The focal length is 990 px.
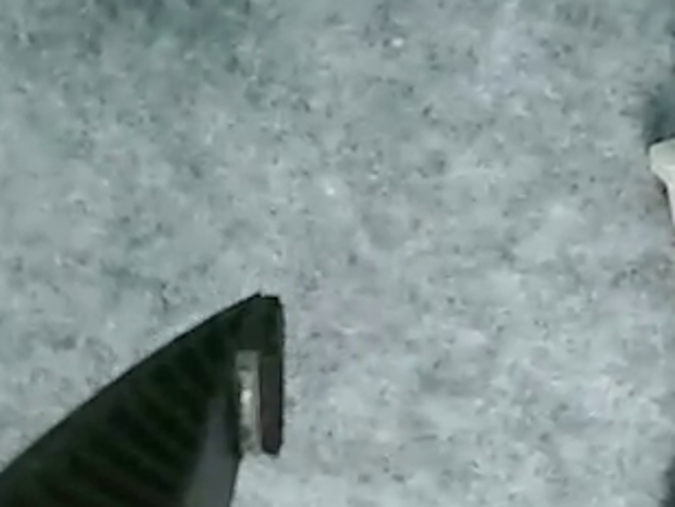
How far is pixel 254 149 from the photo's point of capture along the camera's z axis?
0.159 meters

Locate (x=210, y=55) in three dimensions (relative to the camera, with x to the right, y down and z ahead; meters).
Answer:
(-0.020, -0.031, 0.153)

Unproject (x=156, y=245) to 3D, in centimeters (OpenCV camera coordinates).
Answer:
(-3.0, -0.1, 16.4)

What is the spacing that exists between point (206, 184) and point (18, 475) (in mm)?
73

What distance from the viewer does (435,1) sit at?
15.1 cm

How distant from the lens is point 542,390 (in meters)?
0.176

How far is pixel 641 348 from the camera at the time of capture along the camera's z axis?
17.3 centimetres

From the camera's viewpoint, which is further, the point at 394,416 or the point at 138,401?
the point at 394,416

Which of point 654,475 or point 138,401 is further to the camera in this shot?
point 654,475

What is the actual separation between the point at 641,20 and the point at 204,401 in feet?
0.303

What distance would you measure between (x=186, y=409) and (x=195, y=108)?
0.064m

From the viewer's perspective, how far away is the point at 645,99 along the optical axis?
15.7 cm

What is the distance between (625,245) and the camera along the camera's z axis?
0.166 meters

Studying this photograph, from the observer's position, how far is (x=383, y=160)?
160 mm

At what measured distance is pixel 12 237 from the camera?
0.537ft

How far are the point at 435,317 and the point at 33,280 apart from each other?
0.067 metres

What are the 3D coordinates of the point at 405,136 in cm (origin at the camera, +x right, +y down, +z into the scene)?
(1.1, -1.9, 15.8)

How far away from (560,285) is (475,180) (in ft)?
0.080

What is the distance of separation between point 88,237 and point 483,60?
70 mm

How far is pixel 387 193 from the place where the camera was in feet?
0.530

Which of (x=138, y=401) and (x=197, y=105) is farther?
(x=197, y=105)
